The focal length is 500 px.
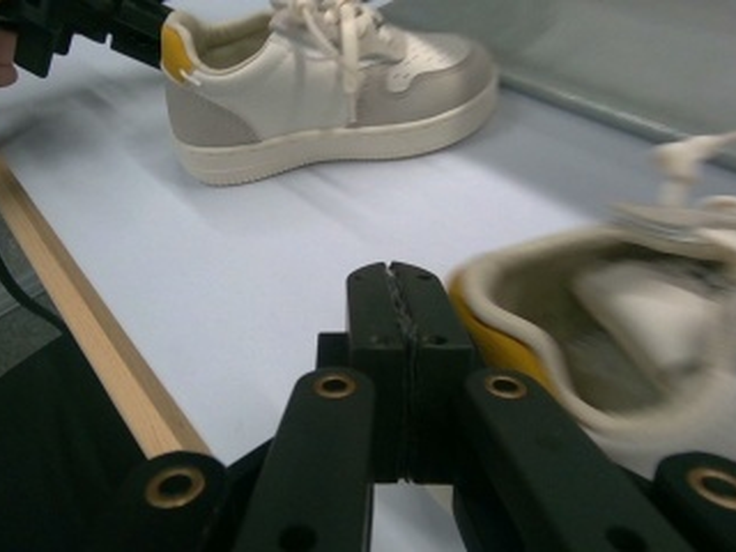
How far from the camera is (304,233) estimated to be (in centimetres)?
22.0

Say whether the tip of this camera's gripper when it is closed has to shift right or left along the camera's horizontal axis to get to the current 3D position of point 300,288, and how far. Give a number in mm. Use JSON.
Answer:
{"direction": "left", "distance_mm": 31}

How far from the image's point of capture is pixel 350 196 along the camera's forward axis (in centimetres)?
23.4

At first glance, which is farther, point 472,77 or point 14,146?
point 14,146

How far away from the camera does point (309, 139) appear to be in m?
0.23

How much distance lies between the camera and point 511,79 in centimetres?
28.3

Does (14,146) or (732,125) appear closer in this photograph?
(732,125)

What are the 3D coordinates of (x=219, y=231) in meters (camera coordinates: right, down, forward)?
(-0.068, -0.021, 0.227)

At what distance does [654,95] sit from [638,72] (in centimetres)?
1.7

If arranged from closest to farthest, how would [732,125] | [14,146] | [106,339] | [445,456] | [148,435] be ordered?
[445,456] → [148,435] → [106,339] → [732,125] → [14,146]

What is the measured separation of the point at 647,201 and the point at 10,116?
379 mm

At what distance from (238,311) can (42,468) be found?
158 mm

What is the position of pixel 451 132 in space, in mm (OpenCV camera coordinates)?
(40, -70, 244)

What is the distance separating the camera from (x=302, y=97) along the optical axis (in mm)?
216

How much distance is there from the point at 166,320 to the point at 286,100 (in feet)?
0.35

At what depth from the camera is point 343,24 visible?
0.679ft

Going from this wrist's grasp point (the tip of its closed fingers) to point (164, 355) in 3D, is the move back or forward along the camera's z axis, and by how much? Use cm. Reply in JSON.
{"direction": "forward", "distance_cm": 7.2}

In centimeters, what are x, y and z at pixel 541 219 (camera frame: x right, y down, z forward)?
(7.3, -2.4, 21.4)

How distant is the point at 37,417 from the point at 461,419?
0.29m

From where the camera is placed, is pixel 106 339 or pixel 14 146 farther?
pixel 14 146

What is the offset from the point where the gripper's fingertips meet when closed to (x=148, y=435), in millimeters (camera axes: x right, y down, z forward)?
(-77, 47, 51)

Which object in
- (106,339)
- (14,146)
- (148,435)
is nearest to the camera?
(148,435)

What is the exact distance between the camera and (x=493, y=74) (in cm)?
24.7

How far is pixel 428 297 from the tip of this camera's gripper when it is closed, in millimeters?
24

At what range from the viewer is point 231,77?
203mm

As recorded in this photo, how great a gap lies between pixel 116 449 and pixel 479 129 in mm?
254

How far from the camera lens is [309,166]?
253 mm
